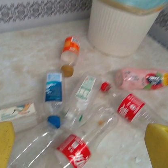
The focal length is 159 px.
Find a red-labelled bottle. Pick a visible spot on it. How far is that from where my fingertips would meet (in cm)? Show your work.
Where the fingertips would meet: pixel (79, 130), depth ≈ 9.4 cm
Red-labelled bottle: pixel (73, 150), depth ≈ 30.1 cm
Ahead = object depth − fingertip depth = 30.1 − 9.4 = 20.7 cm
Right of the fingertips ≈ -1.1 cm
Down from the fingertips ≈ 11.4 cm
Straight-line distance = √(ahead² + right² + down²) = √(20.7² + (-1.1)² + 11.4²) = 23.7 cm
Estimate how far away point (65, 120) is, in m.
0.37
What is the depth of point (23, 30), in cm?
65.1
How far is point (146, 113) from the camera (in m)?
0.45
